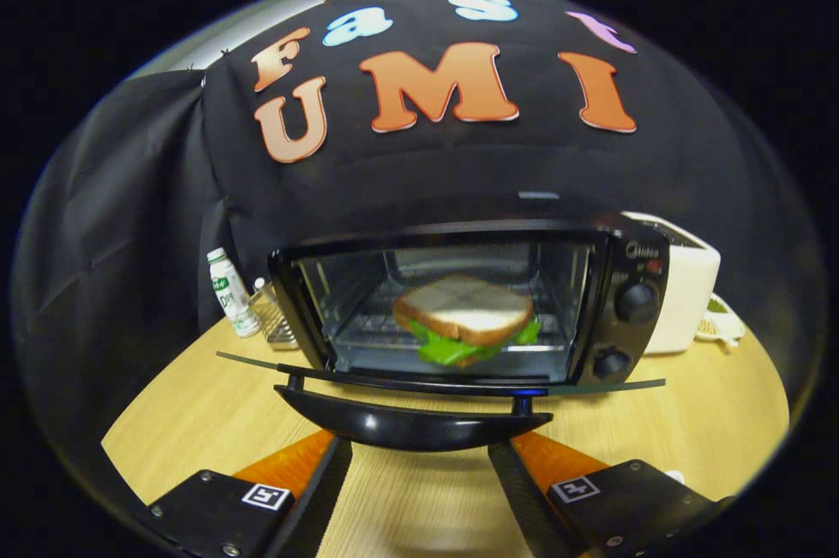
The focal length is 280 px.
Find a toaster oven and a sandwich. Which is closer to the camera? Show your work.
Toaster oven: at (581, 263), depth ≈ 17.9 cm
Sandwich: at (463, 314), depth ≈ 22.8 cm
Depths: 17.9 < 22.8
Closer: toaster oven
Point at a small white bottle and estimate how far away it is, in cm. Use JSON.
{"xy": [227, 284], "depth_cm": 40.3}
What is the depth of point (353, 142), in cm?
56.7
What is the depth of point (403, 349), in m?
0.286
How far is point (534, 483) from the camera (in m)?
0.077
